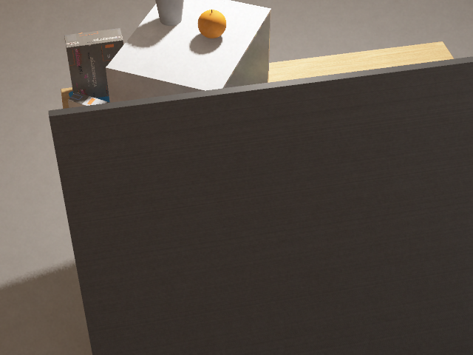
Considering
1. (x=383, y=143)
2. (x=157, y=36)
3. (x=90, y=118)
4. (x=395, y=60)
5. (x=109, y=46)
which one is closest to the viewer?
(x=90, y=118)

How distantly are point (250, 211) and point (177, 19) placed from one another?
0.615 metres

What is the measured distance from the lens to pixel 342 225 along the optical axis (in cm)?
231.7

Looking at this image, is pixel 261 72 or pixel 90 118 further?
pixel 261 72

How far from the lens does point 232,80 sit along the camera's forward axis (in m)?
2.749

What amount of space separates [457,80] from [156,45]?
820mm

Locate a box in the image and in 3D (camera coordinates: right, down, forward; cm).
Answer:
(92, 60), at (-42.8, -34.7, 262.3)

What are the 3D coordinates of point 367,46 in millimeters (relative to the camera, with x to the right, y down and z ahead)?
(618, -618, 4175)

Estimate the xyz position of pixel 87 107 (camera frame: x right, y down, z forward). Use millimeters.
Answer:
(-319, -149, 1896)

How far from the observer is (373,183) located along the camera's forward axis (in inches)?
87.83

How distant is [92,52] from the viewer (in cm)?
260.6

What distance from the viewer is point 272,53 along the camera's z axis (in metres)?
4.128

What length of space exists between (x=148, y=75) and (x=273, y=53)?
74.64 inches

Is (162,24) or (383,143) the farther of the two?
(162,24)

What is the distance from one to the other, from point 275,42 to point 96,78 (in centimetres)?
167.2

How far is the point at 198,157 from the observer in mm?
2045

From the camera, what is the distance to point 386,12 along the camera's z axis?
438.5cm

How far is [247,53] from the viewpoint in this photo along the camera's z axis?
104.71 inches
